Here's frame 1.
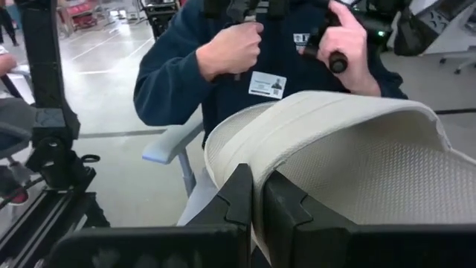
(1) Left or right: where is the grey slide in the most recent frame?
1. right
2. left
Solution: 1
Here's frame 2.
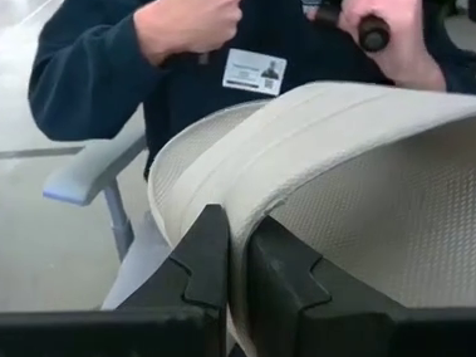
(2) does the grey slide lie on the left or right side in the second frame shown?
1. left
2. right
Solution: 2
